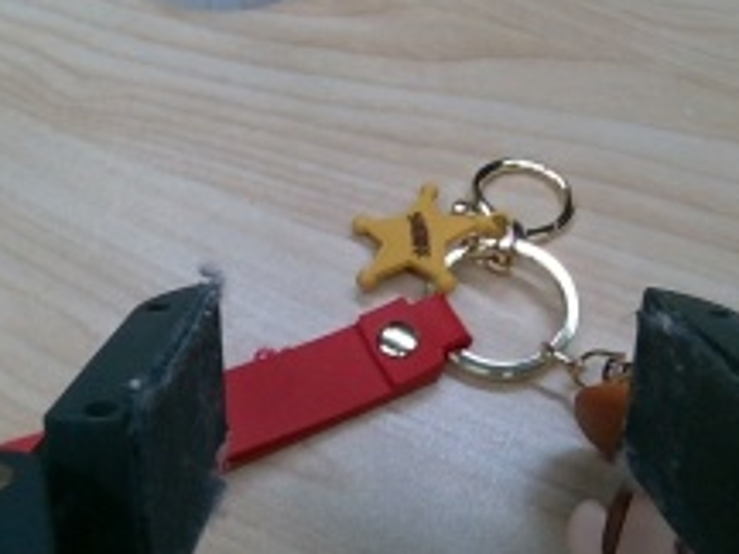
Report the depth value at the red strap @ (326, 381). Measure in centimetres.
About 14 centimeters.
Quick one: depth of the yellow star charm @ (419, 241) in centimetres?
15 centimeters, roughly.
What's the camera depth reading for the surface at (323, 152) in centimetres?
Approximately 18 centimeters.
How far does the camera sit from the surface at (285, 22) in centimetres?
Approximately 21 centimeters.
i need the depth for the surface at (63, 213)
Measure in centimetres.
The camera is 17 centimeters from the surface at (63, 213).
What's the z-distance of the surface at (360, 429) from the camera in centimetres?
Close to 14 centimeters.
Do you think the surface at (114, 172) or the surface at (737, 511) is closer to the camera?
The surface at (737, 511) is closer.
